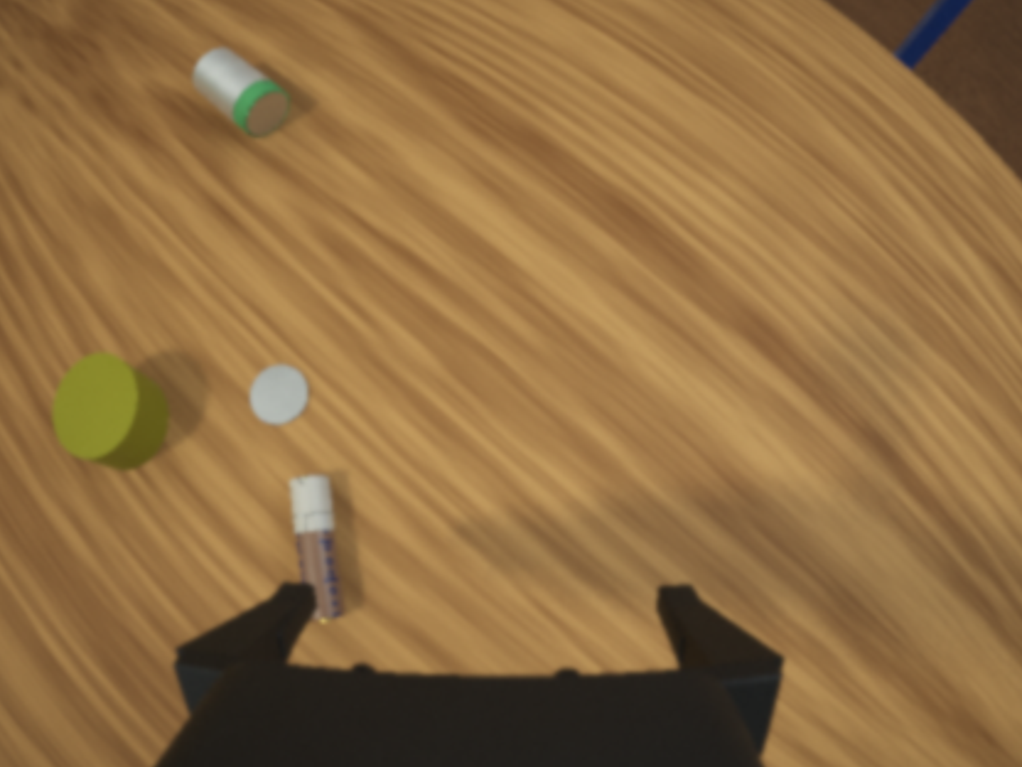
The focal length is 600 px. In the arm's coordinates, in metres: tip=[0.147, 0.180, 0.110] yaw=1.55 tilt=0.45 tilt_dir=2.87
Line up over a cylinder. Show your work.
Cylinder: pixel (109, 414)
Where the gripper would land: (473, 588)
Offset right in the picture ≈ -0.134 m
Offset up in the picture ≈ 0.055 m
Picture right, in the arm's axes = (cos(yaw), sin(yaw)) = (cos(1.55), sin(1.55)) = (0.021, 1.000)
Picture up, in the arm's axes = (-sin(yaw), cos(yaw)) = (-1.000, 0.021)
Move = offset right · picture right + offset up · picture up = -0.134 · (0.021, 1.000) + 0.055 · (-1.000, 0.021) = (-0.058, -0.133) m
Goal = tip + move = (0.147, 0.180) + (-0.058, -0.133) = (0.089, 0.047) m
Length of the move = √((-0.058)² + (-0.133)²) = 0.145 m
Already lined up (within 0.02 m)? 0.145 ≥ 0.02, so no
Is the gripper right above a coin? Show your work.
Coin: pixel (278, 394)
Where the gripper would land: (473, 588)
Offset right in the picture ≈ -0.075 m
Offset up in the picture ≈ 0.070 m
Picture right, in the arm's axes = (cos(yaw), sin(yaw)) = (cos(1.55), sin(1.55)) = (0.021, 1.000)
Picture up, in the arm's axes = (-sin(yaw), cos(yaw)) = (-1.000, 0.021)
Move = offset right · picture right + offset up · picture up = -0.075 · (0.021, 1.000) + 0.070 · (-1.000, 0.021) = (-0.072, -0.074) m
Goal = tip + move = (0.147, 0.180) + (-0.072, -0.074) = (0.075, 0.106) m
Length of the move = √((-0.072)² + (-0.074)²) = 0.103 m
Lined up (within 0.02 m)? 0.103 ≥ 0.02, so no
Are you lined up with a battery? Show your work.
Battery: pixel (318, 544)
Where the gripper would land: (473, 588)
Offset right in the picture ≈ -0.053 m
Offset up in the picture ≈ 0.014 m
Picture right, in the arm's axes = (cos(yaw), sin(yaw)) = (cos(1.55), sin(1.55)) = (0.021, 1.000)
Picture up, in the arm's axes = (-sin(yaw), cos(yaw)) = (-1.000, 0.021)
Move = offset right · picture right + offset up · picture up = -0.053 · (0.021, 1.000) + 0.014 · (-1.000, 0.021) = (-0.015, -0.053) m
Goal = tip + move = (0.147, 0.180) + (-0.015, -0.053) = (0.132, 0.127) m
Length of the move = √((-0.015)² + (-0.053)²) = 0.055 m
Lined up (within 0.02 m)? 0.055 ≥ 0.02, so no
